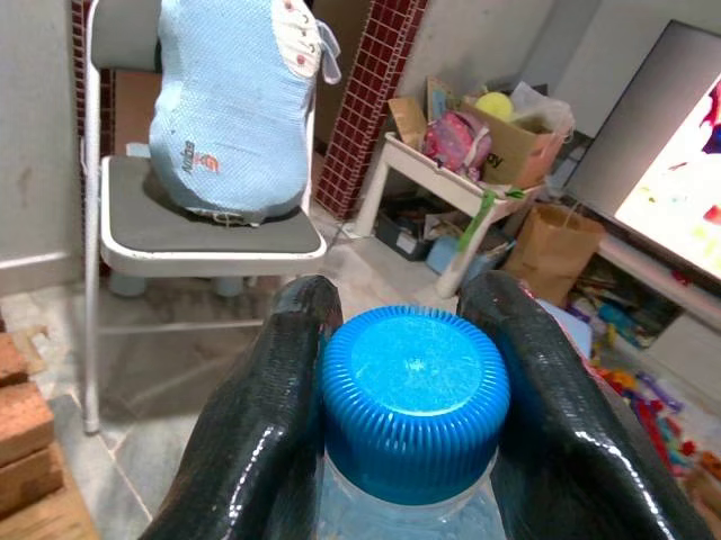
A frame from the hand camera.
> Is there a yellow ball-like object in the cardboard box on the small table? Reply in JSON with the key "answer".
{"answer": "yes"}
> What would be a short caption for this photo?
Gripper holding a bottle in a cluttered room
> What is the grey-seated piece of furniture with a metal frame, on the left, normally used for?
It is normally used for sitting on.
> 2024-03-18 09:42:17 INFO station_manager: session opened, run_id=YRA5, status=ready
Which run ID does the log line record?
The log line records the run ID YRA5.
> how far away is pixel x=450, y=282 from the camera in this shot
Tell me briefly.
It's about 1.647 m away.
> Need to know the nearer one: the blue cushion @ x=211, y=159 or the bottle @ x=414, y=396. Tell me briefly.
The bottle is closer to the camera.
